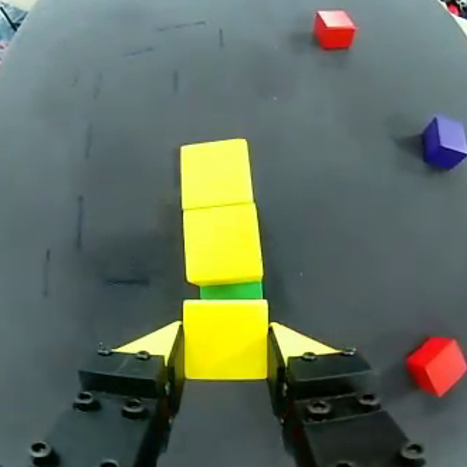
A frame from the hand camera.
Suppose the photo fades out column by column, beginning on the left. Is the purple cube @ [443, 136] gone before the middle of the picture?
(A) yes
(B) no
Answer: (B) no
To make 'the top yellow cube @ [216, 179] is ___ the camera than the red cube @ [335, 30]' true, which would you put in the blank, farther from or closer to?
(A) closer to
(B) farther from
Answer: (A) closer to
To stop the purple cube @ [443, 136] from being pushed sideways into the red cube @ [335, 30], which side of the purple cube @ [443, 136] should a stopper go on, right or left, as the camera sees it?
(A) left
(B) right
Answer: (A) left
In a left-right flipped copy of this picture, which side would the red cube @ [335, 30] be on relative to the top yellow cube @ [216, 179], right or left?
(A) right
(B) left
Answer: (B) left
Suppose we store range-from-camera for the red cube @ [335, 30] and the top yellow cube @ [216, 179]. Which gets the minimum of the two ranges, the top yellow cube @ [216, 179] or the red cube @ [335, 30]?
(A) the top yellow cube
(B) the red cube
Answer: (A) the top yellow cube
